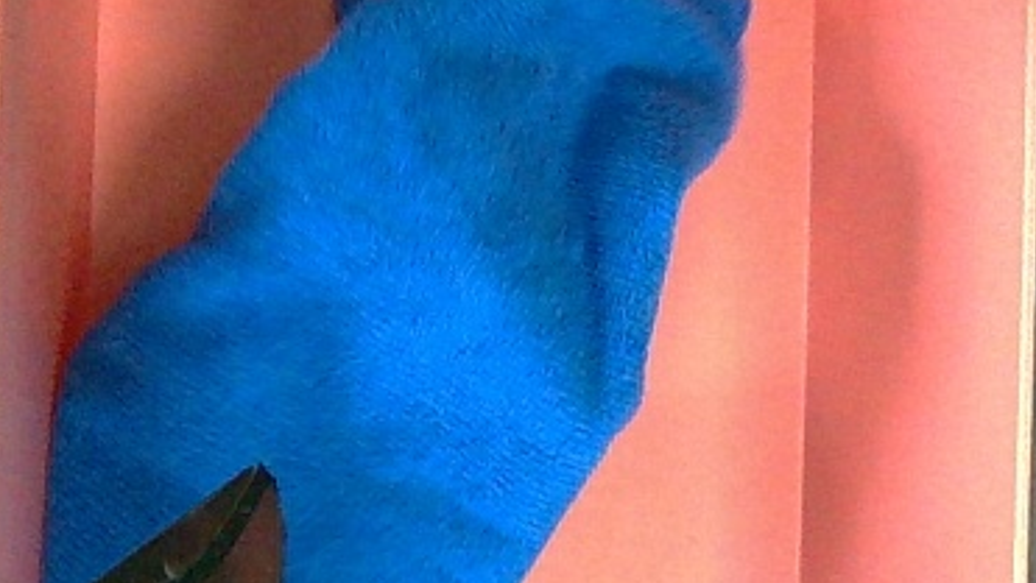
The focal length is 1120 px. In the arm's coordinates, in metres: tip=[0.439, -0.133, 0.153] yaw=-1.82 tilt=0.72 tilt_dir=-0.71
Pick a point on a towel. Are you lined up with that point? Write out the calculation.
Towel: at (442, 330)
Spot straight below the gripper: (403, 422)
Error right in the image ≈ 0.007 m
Error up in the image ≈ 0.021 m
Image right, in the arm's axes = (cos(yaw), sin(yaw)) = (cos(-1.82), sin(-1.82)) = (-0.247, -0.969)
Image up, in the arm's axes = (-sin(yaw), cos(yaw)) = (0.969, -0.247)
Move = error right × image right + error up × image up = 0.007 × (-0.247, -0.969) + 0.021 × (0.969, -0.247) = (0.019, -0.012) m
New position = tip + move = (0.439, -0.133) + (0.019, -0.012) = (0.458, -0.145) m
Length of the move = √(0.019² + (-0.012)²) = 0.022 m
Lined up (within 0.02 m)? 0.022 ≥ 0.02, so no
